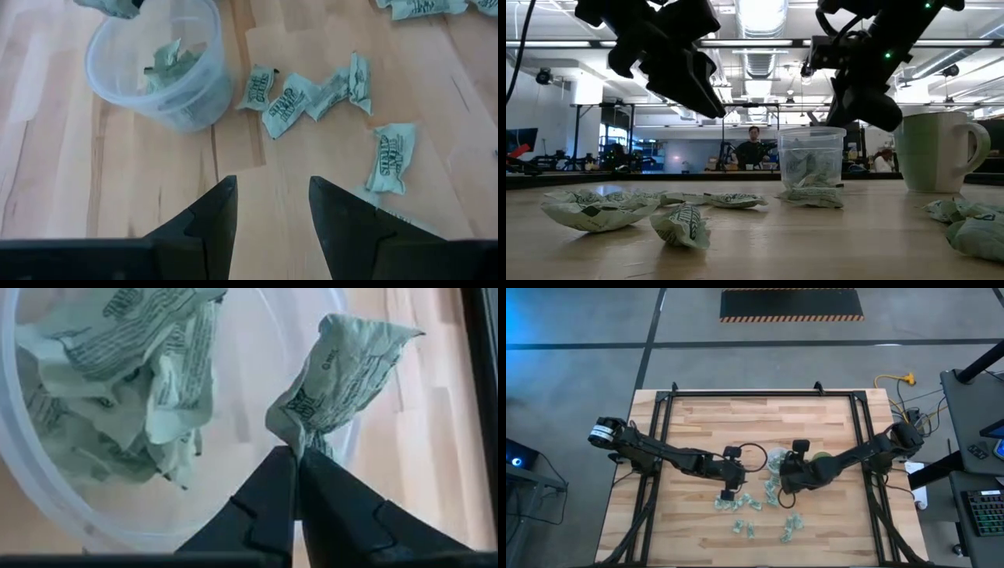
[request] Could you tell me how far apart point (330, 430) and point (134, 474) really are? A rough figure will do.
[reply] distance from point (330, 430) to point (134, 474) is roughly 7 centimetres
[request] Is it more than 23 centimetres from the camera to point (319, 421)? Reply YES or NO.
[reply] NO
[request] Say whether point (372, 406) sits closer to the lens than point (134, 474) does. Reply YES or NO.
[reply] NO
[request] Compare point (191, 481) with point (356, 292): which one is closer to the camera?
[reply] Of point (191, 481) and point (356, 292), the lower depth value goes to point (191, 481).
